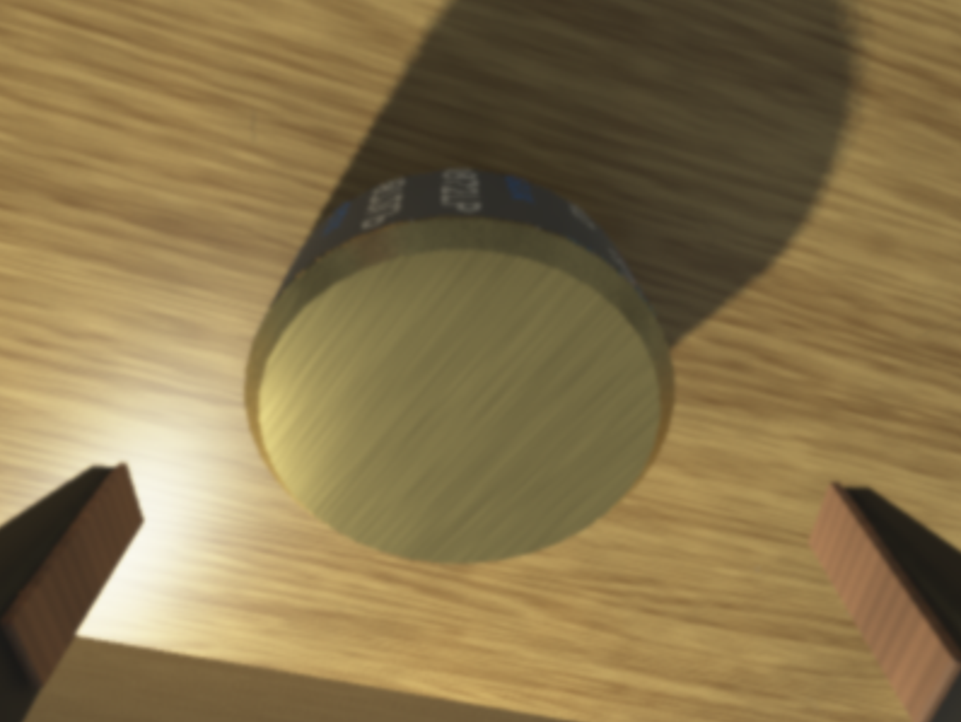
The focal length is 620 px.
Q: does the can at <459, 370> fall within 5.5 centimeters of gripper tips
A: yes
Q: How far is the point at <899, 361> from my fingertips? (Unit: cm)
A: 12.3 centimeters
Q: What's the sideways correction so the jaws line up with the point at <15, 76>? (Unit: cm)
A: 9.1 centimeters to the left
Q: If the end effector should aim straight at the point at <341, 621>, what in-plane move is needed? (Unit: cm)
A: 4.1 centimeters to the left, 11.4 centimeters down
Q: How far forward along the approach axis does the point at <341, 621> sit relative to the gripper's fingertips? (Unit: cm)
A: 5.9 centimeters
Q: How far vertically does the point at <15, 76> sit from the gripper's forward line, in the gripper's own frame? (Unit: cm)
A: 5.7 centimeters up
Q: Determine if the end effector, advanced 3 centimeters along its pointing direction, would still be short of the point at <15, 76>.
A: yes
